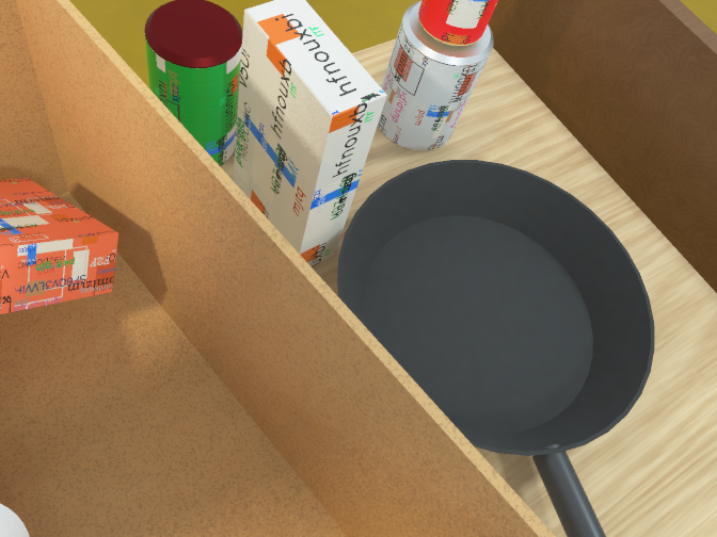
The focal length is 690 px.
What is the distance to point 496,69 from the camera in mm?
690

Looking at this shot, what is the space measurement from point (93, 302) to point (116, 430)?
0.314ft

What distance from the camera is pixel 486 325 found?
1.760ft

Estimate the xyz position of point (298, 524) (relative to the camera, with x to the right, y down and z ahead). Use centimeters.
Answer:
(-3.8, 16.2, 43.8)

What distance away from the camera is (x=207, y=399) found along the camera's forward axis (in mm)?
466

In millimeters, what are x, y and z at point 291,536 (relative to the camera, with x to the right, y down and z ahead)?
(-42, 168, 433)

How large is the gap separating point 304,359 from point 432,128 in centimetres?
31.7

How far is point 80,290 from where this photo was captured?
38.0 cm

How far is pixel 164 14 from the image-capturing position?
470mm

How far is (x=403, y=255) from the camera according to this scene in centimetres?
55.4

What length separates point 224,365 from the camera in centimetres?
44.7

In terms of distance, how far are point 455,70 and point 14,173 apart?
12.85 inches

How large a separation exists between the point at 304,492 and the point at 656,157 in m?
0.46

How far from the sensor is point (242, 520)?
1.419 feet

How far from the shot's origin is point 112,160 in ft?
1.29

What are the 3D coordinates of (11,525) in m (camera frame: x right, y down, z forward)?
(-0.176, 0.130, 0.347)
